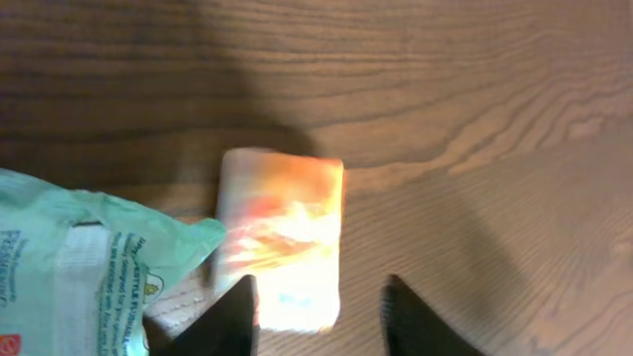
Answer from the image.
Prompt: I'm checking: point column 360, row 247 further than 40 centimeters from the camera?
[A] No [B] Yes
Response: A

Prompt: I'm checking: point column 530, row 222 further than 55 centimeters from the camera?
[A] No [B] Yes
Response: A

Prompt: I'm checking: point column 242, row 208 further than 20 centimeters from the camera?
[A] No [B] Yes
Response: A

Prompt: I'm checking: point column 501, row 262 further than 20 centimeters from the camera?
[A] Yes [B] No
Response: A

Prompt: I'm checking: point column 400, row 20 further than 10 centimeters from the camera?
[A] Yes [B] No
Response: A

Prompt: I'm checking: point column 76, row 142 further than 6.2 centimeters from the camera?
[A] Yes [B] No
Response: A

